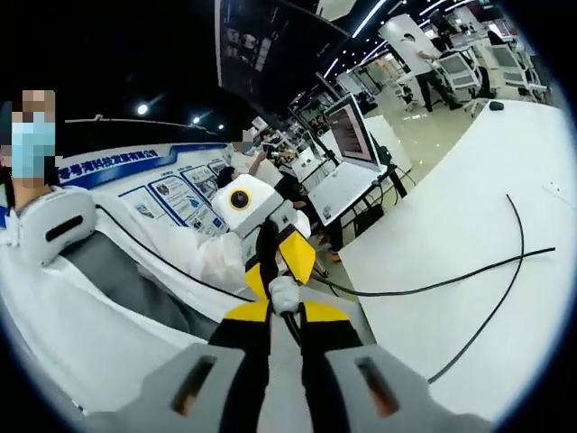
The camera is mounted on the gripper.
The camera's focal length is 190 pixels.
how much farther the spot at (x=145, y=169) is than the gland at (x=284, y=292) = 162 centimeters.
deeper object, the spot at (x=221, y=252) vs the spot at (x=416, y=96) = The spot at (x=416, y=96).
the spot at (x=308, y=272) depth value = 14 centimeters.
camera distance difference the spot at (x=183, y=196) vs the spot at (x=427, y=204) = 162 centimeters.
